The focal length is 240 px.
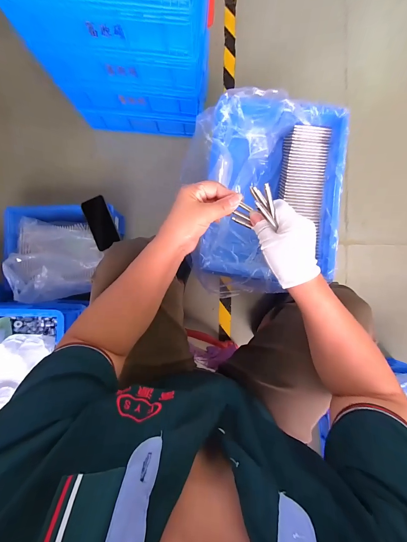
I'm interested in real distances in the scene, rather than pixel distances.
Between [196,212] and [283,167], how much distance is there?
1.370 feet

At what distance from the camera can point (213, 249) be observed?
2.040 feet

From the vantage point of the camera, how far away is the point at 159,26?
50.7cm

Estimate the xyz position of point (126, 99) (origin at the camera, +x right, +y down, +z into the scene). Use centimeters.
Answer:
(-23.0, -51.3, 72.4)

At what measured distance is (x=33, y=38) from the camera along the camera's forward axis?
1.804ft

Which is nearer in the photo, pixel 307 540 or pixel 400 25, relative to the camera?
pixel 307 540

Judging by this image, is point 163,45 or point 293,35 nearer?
point 163,45

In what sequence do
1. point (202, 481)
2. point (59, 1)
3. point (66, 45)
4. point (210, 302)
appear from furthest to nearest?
point (210, 302) → point (66, 45) → point (59, 1) → point (202, 481)

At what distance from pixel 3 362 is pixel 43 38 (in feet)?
2.40

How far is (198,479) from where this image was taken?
207 millimetres

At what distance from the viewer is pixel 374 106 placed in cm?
125.6

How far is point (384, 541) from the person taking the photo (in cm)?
17.7

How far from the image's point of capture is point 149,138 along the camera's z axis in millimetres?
874

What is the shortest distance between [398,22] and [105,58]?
1.40 metres

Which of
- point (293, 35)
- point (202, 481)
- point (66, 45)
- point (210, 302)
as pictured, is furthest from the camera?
point (293, 35)

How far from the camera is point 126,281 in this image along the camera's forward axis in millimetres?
345

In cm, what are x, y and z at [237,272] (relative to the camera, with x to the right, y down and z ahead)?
(7.5, 0.3, 53.0)

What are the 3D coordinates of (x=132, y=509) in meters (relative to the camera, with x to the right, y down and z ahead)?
(-0.045, 0.150, 0.152)

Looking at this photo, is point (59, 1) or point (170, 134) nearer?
point (59, 1)

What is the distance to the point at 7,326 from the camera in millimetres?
583

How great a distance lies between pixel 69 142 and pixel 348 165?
1434mm

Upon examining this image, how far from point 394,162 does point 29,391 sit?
161.0 centimetres

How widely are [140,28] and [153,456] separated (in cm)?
73.9
